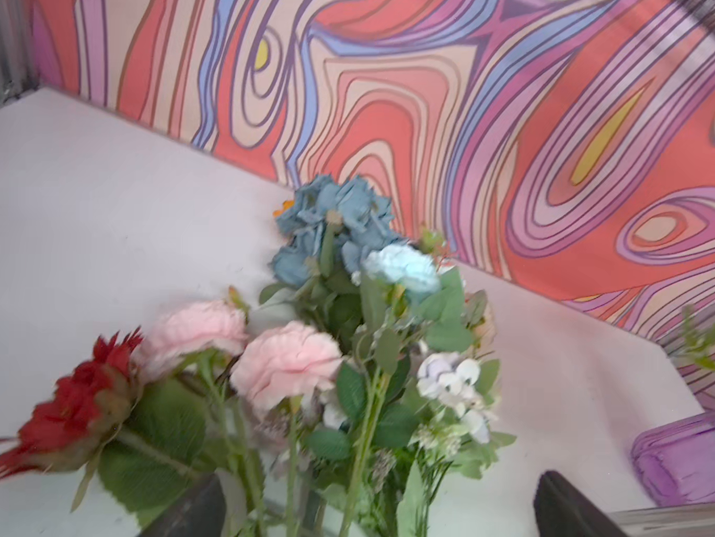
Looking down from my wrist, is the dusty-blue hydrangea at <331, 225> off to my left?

Yes.

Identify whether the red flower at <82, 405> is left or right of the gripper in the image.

Left.

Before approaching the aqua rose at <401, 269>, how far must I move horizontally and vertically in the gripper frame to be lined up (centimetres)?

Right by 2.1 centimetres, down by 2.5 centimetres.

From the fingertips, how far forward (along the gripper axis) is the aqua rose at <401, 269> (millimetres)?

208 millimetres.

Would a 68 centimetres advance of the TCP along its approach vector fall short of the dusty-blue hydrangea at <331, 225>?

No.

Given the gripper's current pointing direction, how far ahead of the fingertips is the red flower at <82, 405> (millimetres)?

81 millimetres.

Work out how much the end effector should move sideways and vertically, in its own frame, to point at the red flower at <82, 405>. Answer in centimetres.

Left by 15.5 centimetres, down by 4.4 centimetres.

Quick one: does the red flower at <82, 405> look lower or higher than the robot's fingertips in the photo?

Higher.

